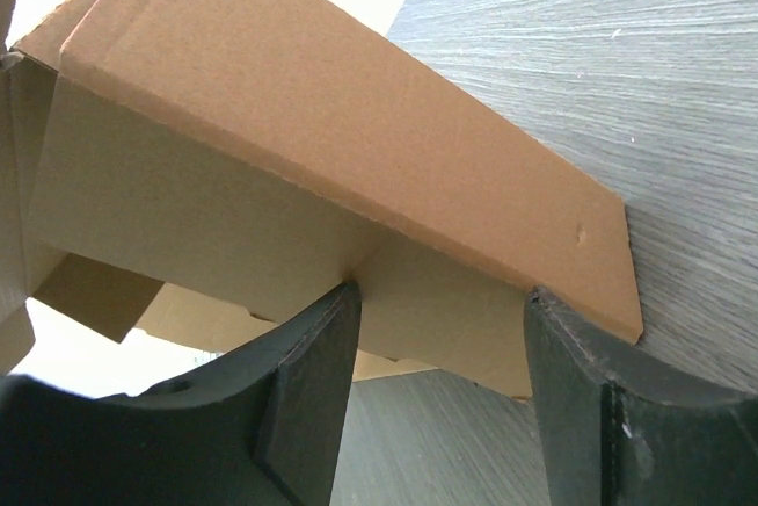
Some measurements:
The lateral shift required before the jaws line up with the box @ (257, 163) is 40 mm left.
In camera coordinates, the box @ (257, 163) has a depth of 112 mm.
